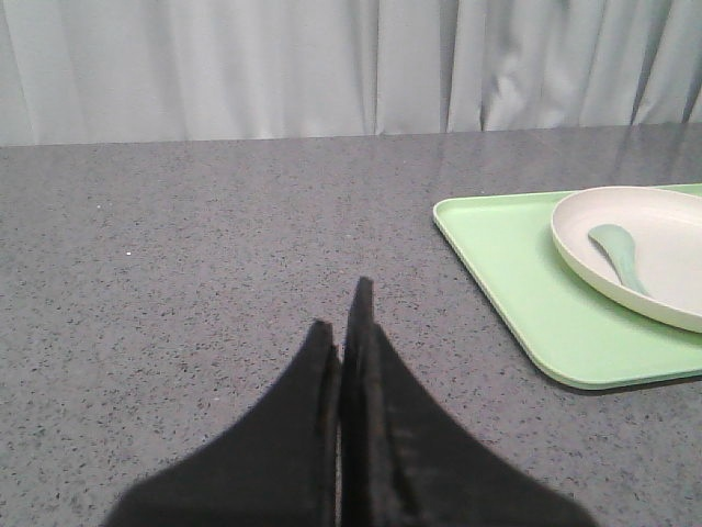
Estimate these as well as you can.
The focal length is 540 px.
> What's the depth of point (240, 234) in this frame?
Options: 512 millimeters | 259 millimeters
512 millimeters
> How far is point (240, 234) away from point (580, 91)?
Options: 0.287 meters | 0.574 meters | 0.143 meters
0.574 meters
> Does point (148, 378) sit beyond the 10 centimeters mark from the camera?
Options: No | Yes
Yes
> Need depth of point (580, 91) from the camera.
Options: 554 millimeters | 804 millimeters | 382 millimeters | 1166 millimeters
804 millimeters
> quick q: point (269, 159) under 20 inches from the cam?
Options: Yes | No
No
